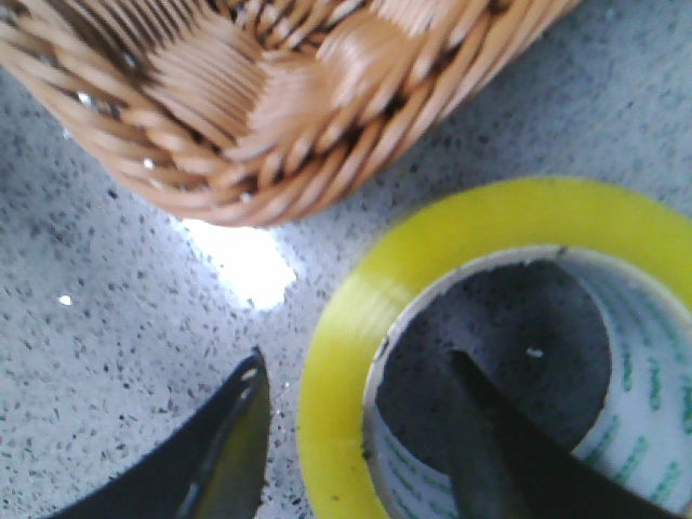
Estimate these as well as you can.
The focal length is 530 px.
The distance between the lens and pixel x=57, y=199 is 16.5 cm.
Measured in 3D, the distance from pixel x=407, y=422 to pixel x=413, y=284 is 6.7 cm.
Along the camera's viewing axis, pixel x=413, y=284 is 11.8 cm out.
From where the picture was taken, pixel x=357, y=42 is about 12.2 cm away.
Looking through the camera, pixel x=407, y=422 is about 16.6 cm away.
